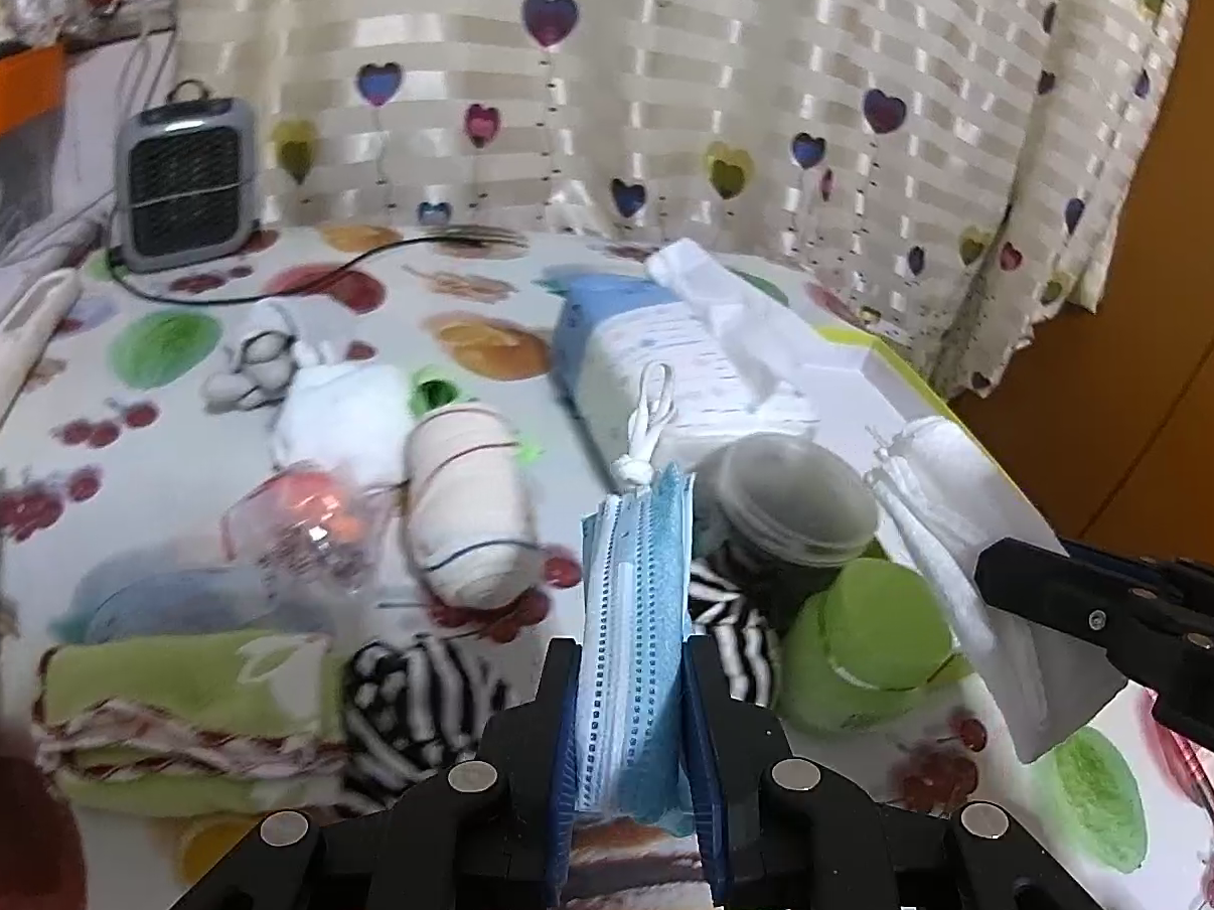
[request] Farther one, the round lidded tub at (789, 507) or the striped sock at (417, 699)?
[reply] the round lidded tub
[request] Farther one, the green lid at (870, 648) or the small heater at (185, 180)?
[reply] the small heater
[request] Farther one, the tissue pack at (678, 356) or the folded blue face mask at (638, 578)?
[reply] the tissue pack
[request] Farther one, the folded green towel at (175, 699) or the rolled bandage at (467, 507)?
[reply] the rolled bandage
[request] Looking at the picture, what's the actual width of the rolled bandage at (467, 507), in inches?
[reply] 2.0 inches
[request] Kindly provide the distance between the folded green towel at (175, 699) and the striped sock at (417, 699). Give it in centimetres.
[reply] 7.7 centimetres
